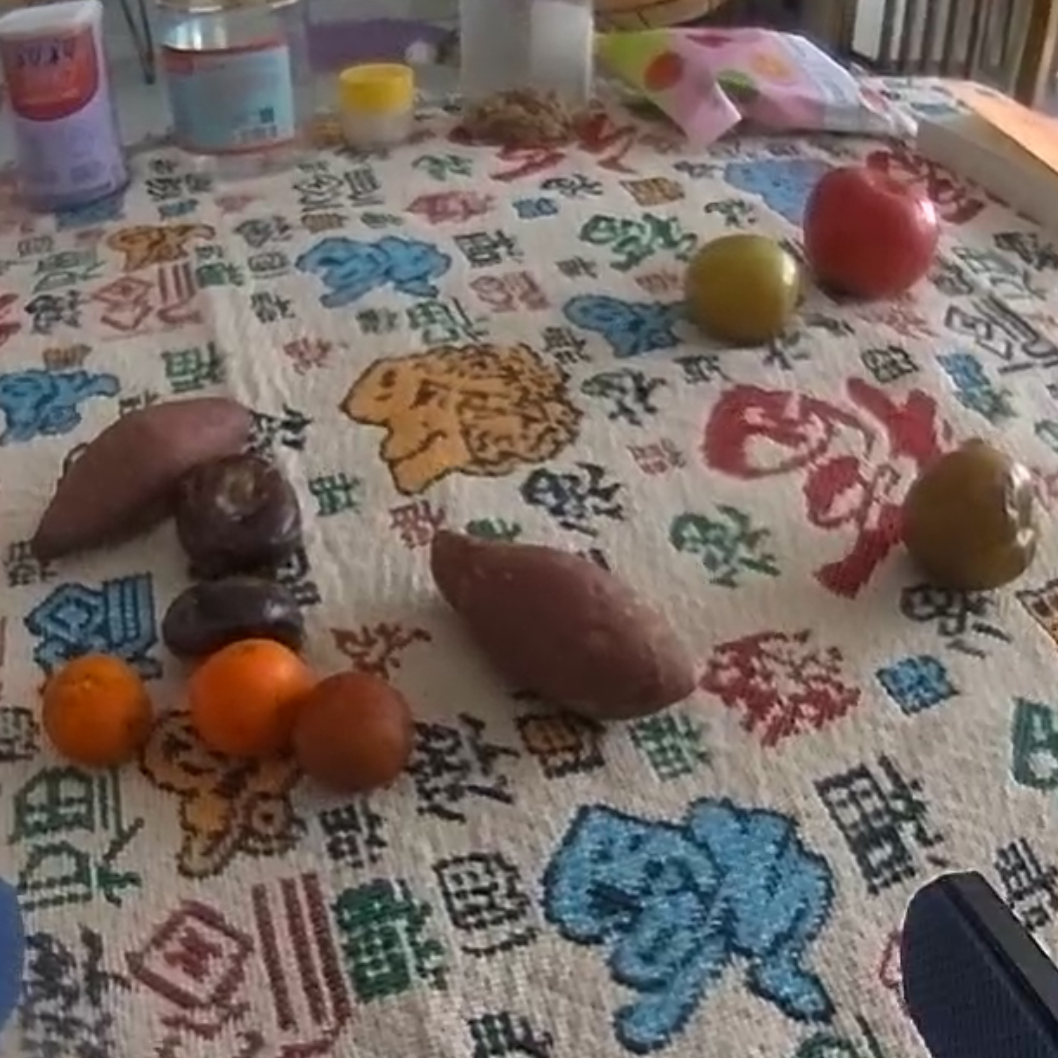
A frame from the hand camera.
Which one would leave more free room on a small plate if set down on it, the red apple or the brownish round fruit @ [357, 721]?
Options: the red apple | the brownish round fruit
the brownish round fruit

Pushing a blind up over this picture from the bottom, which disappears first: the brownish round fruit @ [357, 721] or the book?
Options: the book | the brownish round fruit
the brownish round fruit

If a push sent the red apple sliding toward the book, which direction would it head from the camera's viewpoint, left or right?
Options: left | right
right

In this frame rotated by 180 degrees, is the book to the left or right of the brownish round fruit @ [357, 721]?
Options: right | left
left

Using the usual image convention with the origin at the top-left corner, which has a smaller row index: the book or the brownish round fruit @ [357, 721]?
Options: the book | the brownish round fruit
the book

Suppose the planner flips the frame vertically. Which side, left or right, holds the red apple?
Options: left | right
right

